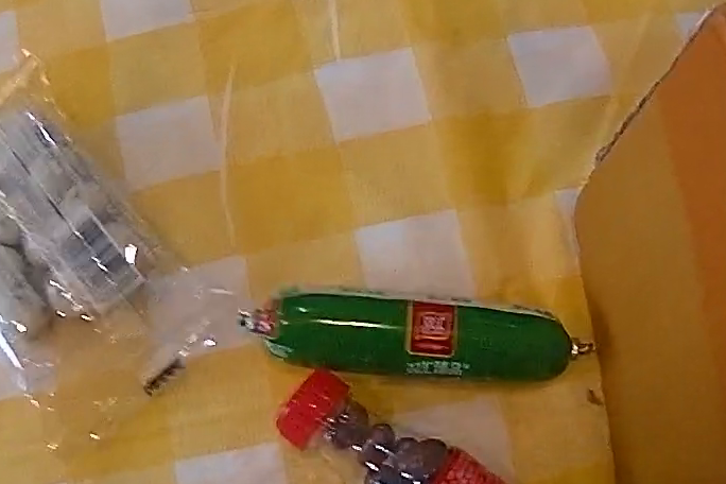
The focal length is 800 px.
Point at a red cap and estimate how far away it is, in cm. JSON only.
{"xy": [318, 393], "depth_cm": 20.0}
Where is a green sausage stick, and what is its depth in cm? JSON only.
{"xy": [343, 331], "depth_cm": 19.6}
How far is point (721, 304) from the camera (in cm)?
13.3
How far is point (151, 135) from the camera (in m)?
0.228
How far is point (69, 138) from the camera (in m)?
0.213
